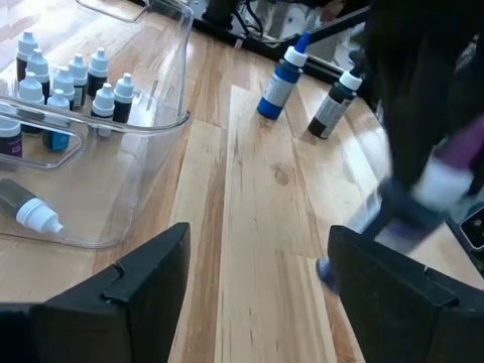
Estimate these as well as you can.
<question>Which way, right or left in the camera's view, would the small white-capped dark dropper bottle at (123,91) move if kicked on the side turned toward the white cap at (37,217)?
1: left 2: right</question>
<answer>2</answer>
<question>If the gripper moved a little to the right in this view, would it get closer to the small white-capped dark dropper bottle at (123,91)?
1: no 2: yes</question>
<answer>1</answer>
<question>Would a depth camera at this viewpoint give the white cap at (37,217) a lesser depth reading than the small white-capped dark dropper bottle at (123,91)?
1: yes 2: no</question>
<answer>1</answer>
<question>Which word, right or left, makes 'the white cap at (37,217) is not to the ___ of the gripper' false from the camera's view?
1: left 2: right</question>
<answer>1</answer>
